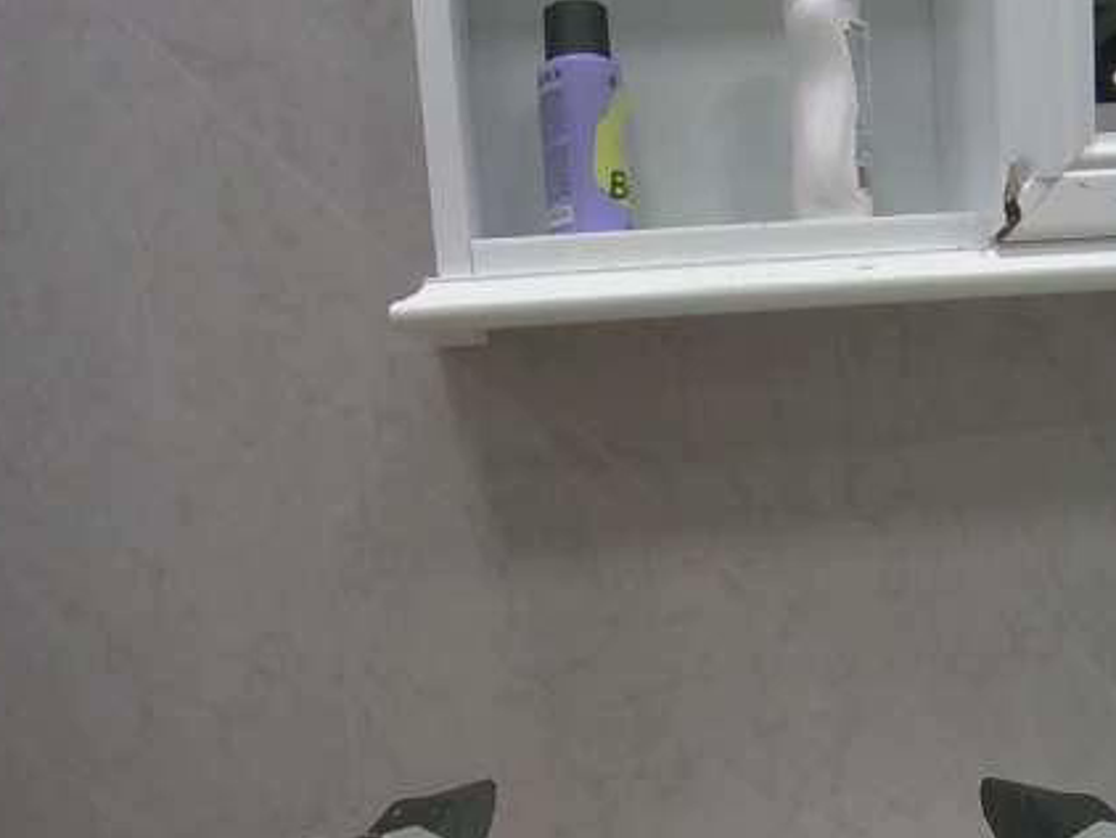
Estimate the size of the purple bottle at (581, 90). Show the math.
Real span ≈ 11.6 cm
Edges: (575, 0), (591, 232)
Span in pixels = sqrt((591 - 575)^2 + (232 - 0)^2) = 233 px
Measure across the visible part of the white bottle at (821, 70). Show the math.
Real span ≈ 3.7 cm
Edges: (791, 72), (865, 68)
Span in pixels = sqrt((865 - 791)^2 + (72 - 68)^2) = 74 px
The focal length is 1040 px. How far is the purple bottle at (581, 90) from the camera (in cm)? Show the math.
Distance = focal length * real span / span in pixels = 1040 * 11.6 / 233 = 51.8 cm
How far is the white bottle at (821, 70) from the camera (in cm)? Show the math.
Distance = focal length * real span / span in pixels = 1040 * 3.7 / 74 = 52.0 cm
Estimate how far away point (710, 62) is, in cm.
58.2
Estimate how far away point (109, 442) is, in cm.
59.0
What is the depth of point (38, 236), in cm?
57.3
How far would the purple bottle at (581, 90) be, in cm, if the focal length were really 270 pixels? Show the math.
Distance = focal length * real span / span in pixels = 270 * 11.6 / 233 = 13.4 cm
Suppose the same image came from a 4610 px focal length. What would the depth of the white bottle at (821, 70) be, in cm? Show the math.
Distance = focal length * real span / span in pixels = 4610 * 3.7 / 74 = 230.5 cm
